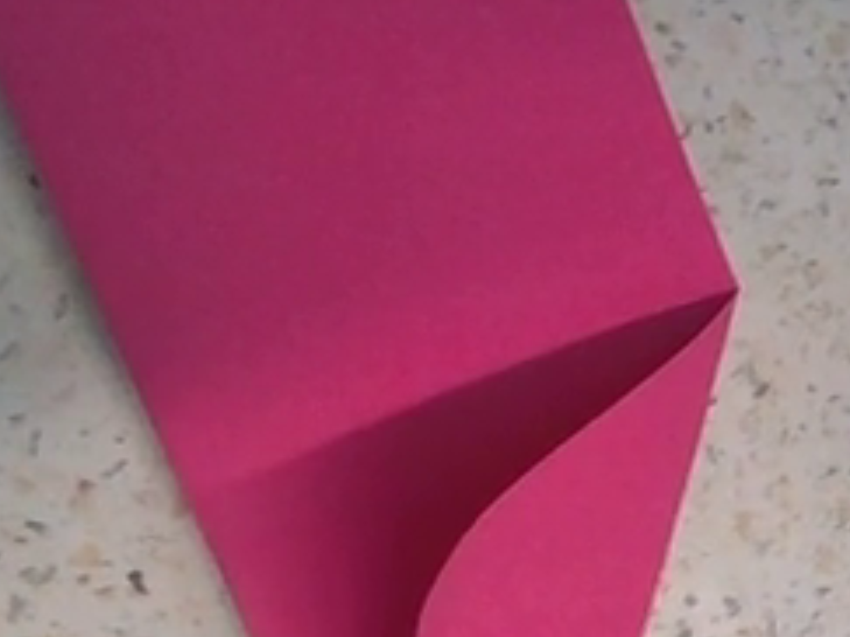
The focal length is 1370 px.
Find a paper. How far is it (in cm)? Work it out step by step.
Pixel: (302, 22)
Edge pixels: (190, 499), (726, 266)
Apparent size = sqrt((726 - 190)^2 + (499 - 266)^2) = 584 px
Physical size ≈ 9.3 cm
Depth = focal length * physical size / apparent size = 1370 * 9.3 / 584 = 21.8 cm
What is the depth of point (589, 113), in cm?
21.8
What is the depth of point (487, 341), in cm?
21.0
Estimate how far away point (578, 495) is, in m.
0.21
